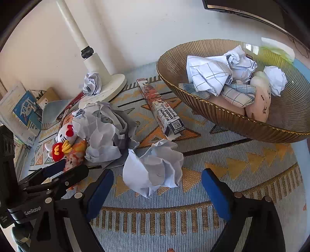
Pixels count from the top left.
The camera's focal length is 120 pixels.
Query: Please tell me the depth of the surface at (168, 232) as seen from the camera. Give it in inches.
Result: ~3.5 in
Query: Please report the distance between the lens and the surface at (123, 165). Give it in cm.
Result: ~15.0 cm
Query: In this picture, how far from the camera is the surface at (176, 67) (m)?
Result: ~0.183 m
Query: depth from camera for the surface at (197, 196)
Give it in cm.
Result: ~10.5 cm
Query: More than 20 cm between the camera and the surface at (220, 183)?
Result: No
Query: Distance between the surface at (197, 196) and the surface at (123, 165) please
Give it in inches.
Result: ~3.9 in
